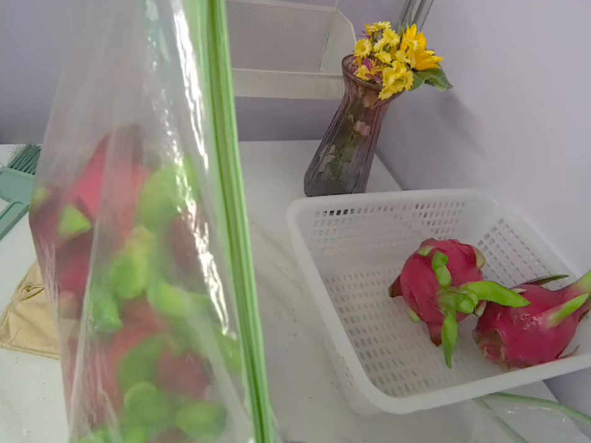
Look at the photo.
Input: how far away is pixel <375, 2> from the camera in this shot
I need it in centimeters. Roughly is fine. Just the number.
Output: 75
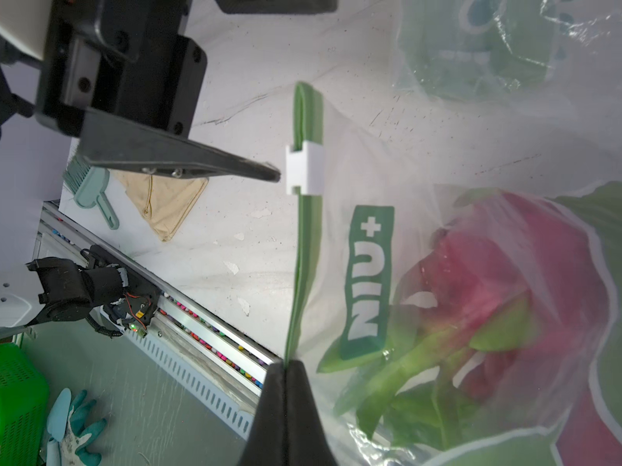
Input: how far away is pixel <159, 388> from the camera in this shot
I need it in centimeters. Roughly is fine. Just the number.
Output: 44
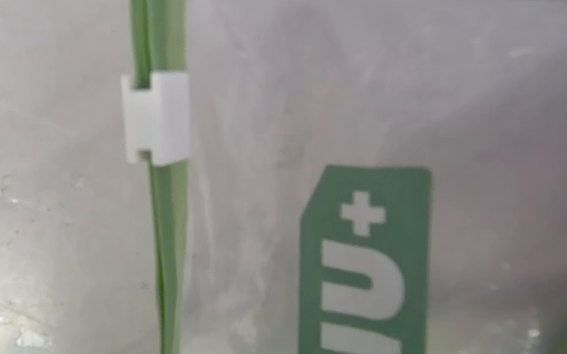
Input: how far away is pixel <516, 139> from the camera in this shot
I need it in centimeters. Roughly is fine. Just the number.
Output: 13
